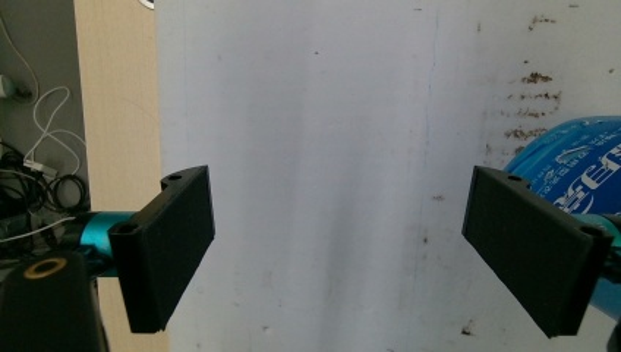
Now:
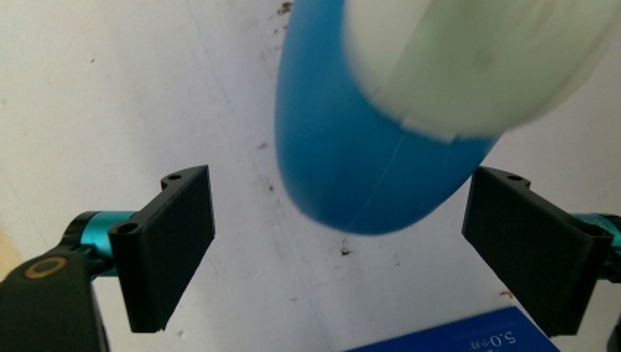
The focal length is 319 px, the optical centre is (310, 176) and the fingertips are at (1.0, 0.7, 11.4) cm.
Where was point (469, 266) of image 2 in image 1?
out of view
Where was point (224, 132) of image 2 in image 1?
[407, 169]
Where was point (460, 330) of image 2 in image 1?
out of view
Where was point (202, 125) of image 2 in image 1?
[389, 153]
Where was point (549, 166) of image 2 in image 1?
out of view
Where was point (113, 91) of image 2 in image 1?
[321, 87]
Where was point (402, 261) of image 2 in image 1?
out of view
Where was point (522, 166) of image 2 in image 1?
out of view
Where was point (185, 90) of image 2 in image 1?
[389, 114]
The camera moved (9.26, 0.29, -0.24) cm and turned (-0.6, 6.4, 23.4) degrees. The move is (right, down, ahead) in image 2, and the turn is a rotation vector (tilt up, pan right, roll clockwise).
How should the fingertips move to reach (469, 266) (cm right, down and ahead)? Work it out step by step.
Same point in image 1: out of view, so can't triangulate
Estimated depth ≈ 24.1 cm
Right of the camera = (x - centre x) × depth / focal length = (469 - 310) × 24.1 / 319 = 12.0 cm
Down from the camera = (y - centre y) × depth / focal length = (266 - 176) × 24.1 / 319 = 6.8 cm
From the fingertips = (right, down, depth) - fingertips = (12.0, 6.8, 24.1) - (1.0, 0.7, 11.4) = (11.0, 6.1, 12.7) cm
Is that point where the fingertips would close? no
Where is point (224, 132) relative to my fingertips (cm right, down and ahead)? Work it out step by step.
Same point in image 1: (407, 169)
Lens distortion: small
With the camera's turn undone = (407, 169) rotated by (0.6, -6.4, -23.4) degrees = (359, 136)
Shift in x = 359 - 224 = 135 px
Pixels from centre = 359 - 310 = 49 px
Depth = (focal length × move right - pixels from centre × move ahead) / shift = (319 × 9.26 - 49 × (-0.24)) / 135 = (2953.94 - (-11.76)) / 135 = 2965.7 / 135 = 22.0 cm
Right of the camera = (x - centre x) × depth / focal length = (224 - 310) × 22.0 / 319 = -5.9 cm
Down from the camera = (y - centre y) × depth / focal length = (132 - 176) × 22.0 / 319 = -3.0 cm
From the fingertips = (right, down, depth) - fingertips = (-5.9, -3.0, 22.0) - (1.0, 0.7, 11.4) = (-6.9, -3.7, 10.6) cm
Is that point where the fingertips would close? no
